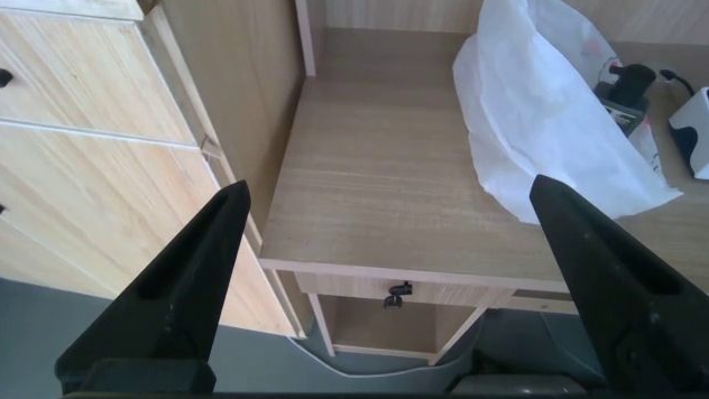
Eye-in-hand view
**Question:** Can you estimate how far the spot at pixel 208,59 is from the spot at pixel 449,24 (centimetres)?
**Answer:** 45.9 centimetres

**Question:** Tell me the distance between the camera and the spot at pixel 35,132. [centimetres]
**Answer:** 37.9 centimetres

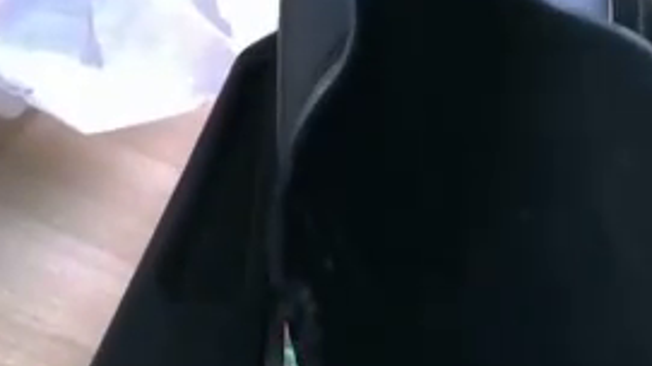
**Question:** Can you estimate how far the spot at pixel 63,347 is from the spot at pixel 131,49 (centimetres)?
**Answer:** 20.8 centimetres

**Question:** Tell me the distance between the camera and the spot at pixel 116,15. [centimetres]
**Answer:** 56.3 centimetres

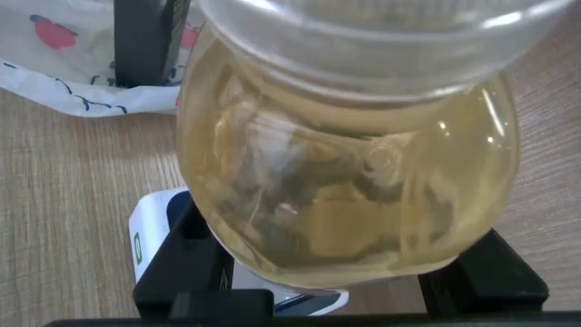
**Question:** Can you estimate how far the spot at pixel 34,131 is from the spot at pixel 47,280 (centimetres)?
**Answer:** 9.0 centimetres

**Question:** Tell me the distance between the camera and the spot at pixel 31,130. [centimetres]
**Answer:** 17.9 centimetres

